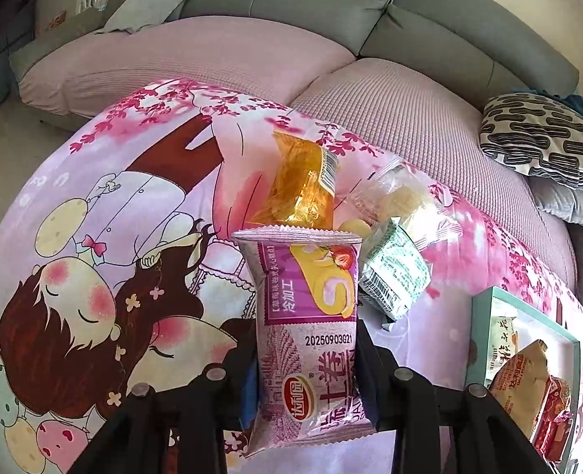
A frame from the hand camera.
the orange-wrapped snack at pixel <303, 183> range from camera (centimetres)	18.4
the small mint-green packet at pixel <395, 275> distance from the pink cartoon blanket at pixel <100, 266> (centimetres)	22.4
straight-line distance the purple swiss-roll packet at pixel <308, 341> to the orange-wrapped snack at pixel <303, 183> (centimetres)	12.5
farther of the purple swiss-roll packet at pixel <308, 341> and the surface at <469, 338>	surface at <469, 338>
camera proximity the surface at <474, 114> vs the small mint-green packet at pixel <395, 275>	small mint-green packet at pixel <395, 275>
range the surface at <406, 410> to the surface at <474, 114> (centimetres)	72.9
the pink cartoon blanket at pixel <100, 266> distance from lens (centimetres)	16.0
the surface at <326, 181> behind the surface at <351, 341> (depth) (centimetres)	10.6
